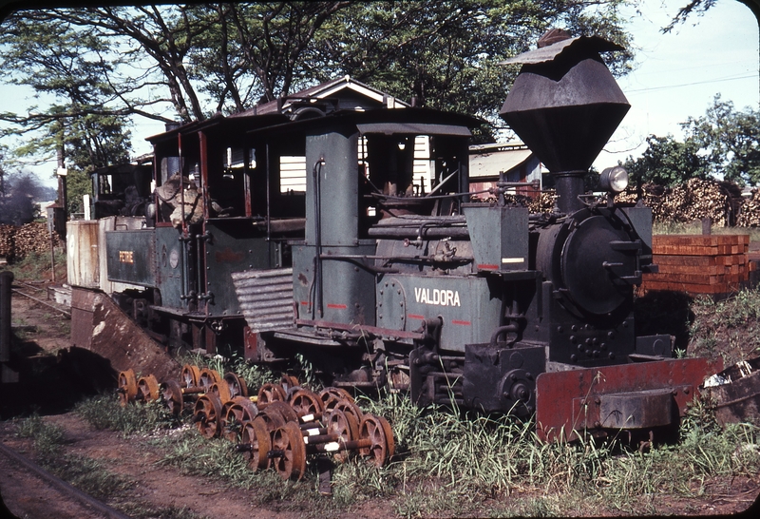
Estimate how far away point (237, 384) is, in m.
7.61
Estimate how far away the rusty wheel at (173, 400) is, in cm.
747.3
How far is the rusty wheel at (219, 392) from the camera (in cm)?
713.3
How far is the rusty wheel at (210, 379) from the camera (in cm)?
759.4
